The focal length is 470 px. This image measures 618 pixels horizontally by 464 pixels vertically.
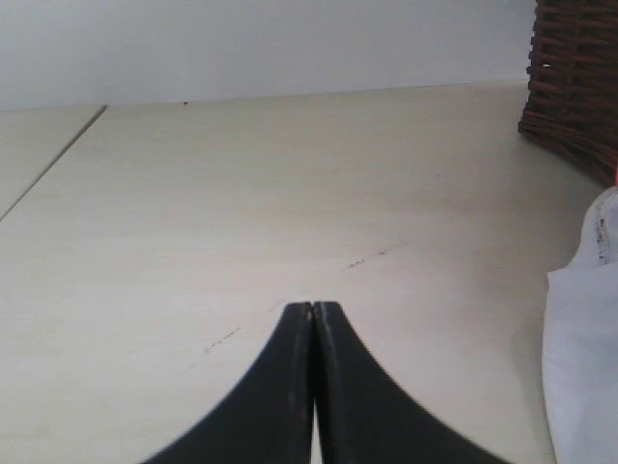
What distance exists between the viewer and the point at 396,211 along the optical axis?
1.390 feet

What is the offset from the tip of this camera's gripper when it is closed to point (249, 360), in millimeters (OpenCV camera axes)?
(-39, 64, 187)

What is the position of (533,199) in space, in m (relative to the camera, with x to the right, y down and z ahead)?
(0.199, -0.010, 0.420)

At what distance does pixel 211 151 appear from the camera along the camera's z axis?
541 mm

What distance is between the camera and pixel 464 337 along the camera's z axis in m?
0.31

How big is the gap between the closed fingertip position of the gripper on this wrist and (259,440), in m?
0.06

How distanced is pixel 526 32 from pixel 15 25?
641 mm

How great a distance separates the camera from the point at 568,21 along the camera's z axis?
407mm

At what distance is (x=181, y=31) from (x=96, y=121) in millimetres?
162

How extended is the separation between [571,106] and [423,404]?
1.033 ft

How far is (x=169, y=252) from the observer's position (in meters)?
0.40

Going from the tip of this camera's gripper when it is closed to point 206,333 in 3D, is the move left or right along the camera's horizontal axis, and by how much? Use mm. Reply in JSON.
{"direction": "left", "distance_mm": 71}

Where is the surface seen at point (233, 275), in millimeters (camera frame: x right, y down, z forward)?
(-58, 50, 372)

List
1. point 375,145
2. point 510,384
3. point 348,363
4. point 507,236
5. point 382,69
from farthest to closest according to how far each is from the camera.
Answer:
point 382,69 > point 375,145 > point 507,236 > point 510,384 > point 348,363

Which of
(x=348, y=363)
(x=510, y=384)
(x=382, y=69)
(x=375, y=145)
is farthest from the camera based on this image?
(x=382, y=69)

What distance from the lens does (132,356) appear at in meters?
0.32

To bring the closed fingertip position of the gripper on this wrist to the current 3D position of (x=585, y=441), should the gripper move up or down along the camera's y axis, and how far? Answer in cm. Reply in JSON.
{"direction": "down", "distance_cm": 8.7}

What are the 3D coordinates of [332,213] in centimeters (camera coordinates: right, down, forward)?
(2.3, 0.2, 42.8)

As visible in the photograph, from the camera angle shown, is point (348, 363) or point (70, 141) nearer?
point (348, 363)

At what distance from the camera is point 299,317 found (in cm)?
10.5

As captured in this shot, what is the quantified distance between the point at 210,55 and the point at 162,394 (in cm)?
45.8

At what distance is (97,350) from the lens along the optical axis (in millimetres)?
322

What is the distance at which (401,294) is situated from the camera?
342 mm

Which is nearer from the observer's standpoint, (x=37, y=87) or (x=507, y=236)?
(x=507, y=236)

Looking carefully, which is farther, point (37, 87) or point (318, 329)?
point (37, 87)

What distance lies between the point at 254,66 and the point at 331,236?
0.32 meters

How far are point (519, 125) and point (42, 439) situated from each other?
1.609ft
